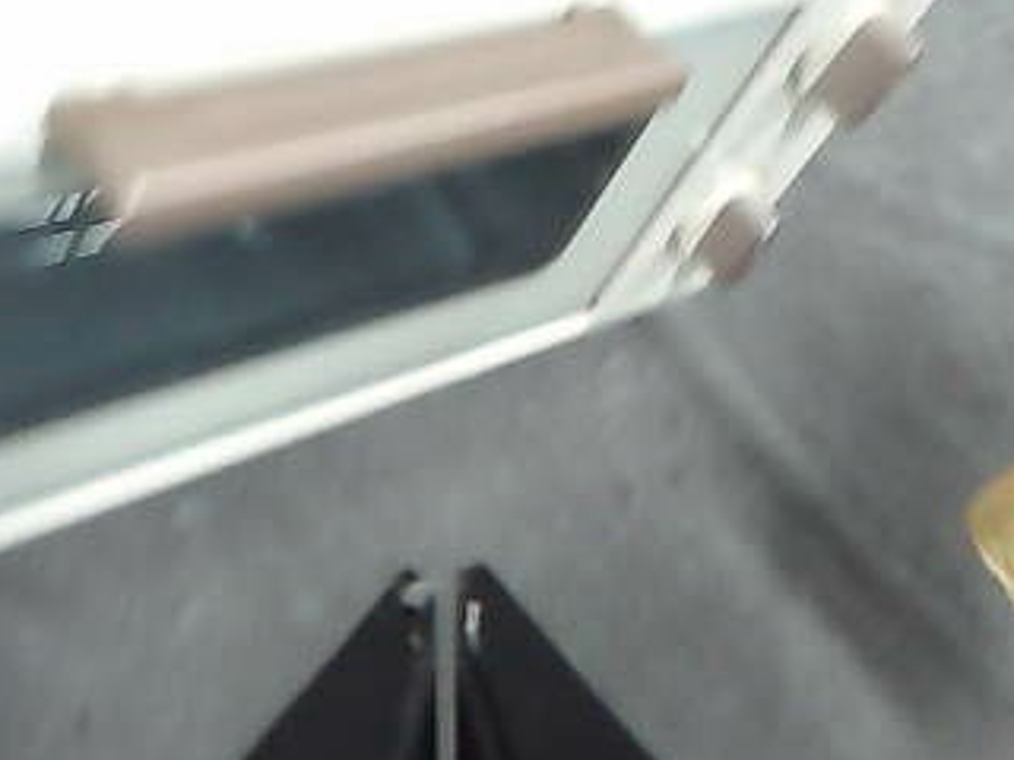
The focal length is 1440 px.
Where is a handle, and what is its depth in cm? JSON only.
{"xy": [359, 115], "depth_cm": 26.7}
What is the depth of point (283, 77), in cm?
26.7
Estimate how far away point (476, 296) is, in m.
0.43
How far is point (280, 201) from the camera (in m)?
0.26
